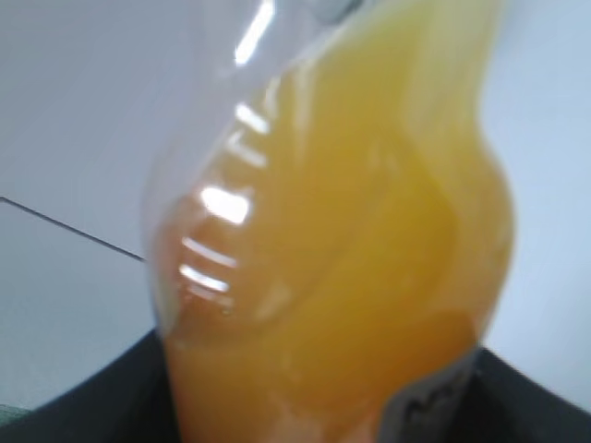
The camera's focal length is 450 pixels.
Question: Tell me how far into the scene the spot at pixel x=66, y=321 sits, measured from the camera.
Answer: The camera is 38.0cm from the spot at pixel x=66, y=321.

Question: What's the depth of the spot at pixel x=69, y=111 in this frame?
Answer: It's roughly 32.7cm from the lens.

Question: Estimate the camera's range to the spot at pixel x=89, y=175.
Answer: Around 35.1cm.

